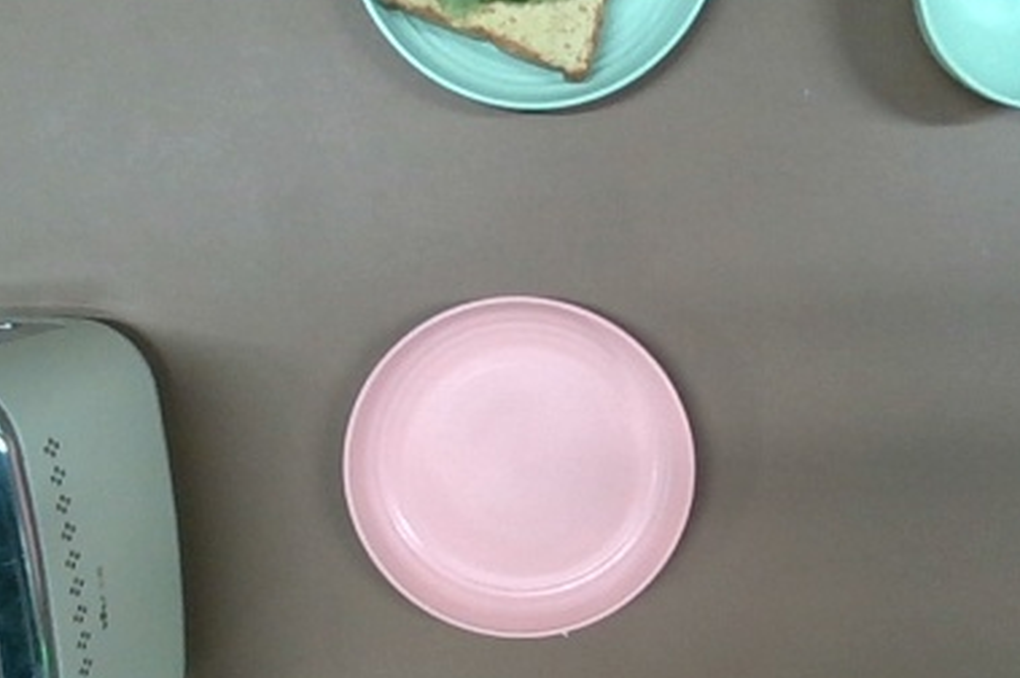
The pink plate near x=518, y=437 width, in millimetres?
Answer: 199mm
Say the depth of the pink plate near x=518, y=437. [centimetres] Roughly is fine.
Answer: 61cm
